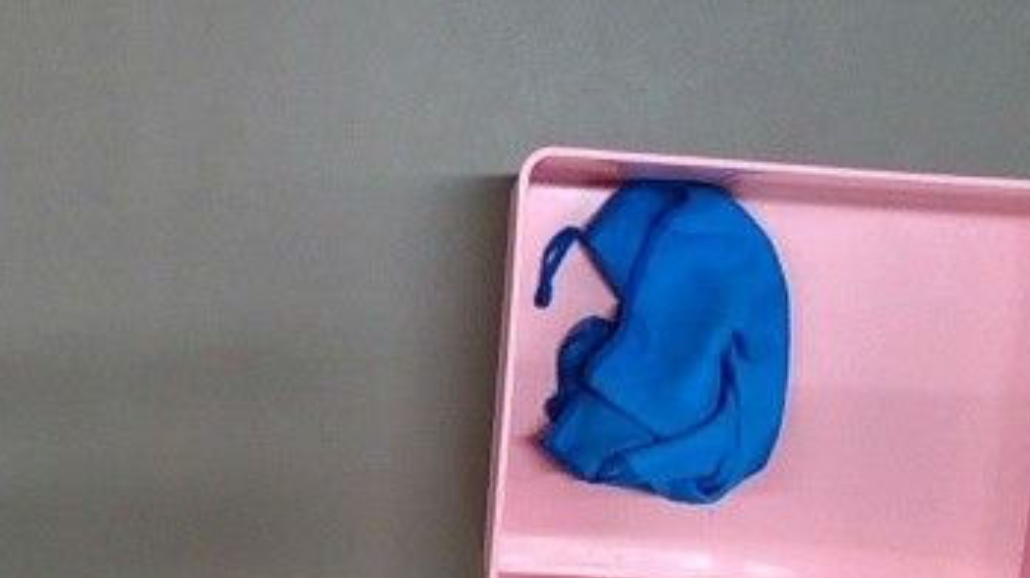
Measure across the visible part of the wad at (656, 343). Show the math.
Real size: about 11.8 cm
Edges: (562, 343), (789, 343)
Apparent size = 789 - 562 = 227 px
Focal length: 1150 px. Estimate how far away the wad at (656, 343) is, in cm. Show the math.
Depth = focal length * real size / apparent size = 1150 * 11.8 / 227 = 59.8 cm
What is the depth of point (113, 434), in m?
0.634
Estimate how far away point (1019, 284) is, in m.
0.619
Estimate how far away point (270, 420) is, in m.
0.633
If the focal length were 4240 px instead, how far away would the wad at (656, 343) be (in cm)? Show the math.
Depth = focal length * real size / apparent size = 4240 * 11.8 / 227 = 220.4 cm
